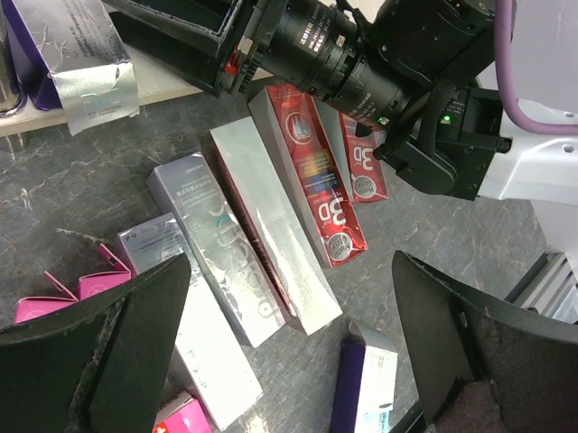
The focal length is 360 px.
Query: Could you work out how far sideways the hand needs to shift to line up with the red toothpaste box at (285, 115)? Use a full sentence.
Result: To be in line with the red toothpaste box at (285, 115), the fingertips should slide 0.6 centimetres left.
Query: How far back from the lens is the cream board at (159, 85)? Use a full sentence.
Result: The distance between the lens and the cream board is 26.7 centimetres.
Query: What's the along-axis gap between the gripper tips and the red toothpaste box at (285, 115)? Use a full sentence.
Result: The red toothpaste box at (285, 115) lies ahead of the gripper tips, along the gripper axis, by 23.1 centimetres.
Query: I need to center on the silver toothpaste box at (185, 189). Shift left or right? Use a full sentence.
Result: The lateral correction needed for the silver toothpaste box at (185, 189) is to the left.
